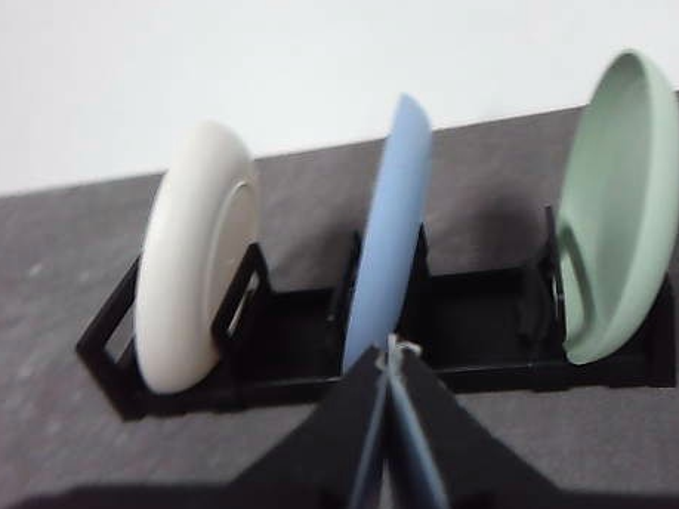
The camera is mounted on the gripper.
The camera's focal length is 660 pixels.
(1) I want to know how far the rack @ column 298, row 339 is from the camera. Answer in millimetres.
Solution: Somewhere near 543 mm.
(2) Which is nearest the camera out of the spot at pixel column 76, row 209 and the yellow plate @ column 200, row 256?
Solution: The yellow plate @ column 200, row 256 is closest.
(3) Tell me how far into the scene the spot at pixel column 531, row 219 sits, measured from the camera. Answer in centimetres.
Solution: Looks like 58.9 cm.
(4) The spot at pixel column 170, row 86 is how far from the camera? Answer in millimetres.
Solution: I'd say 823 mm.
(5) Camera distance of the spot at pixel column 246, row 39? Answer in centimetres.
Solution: 76.9 cm or so.
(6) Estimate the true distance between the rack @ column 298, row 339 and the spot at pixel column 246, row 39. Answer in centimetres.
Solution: Roughly 39.5 cm in a straight line.
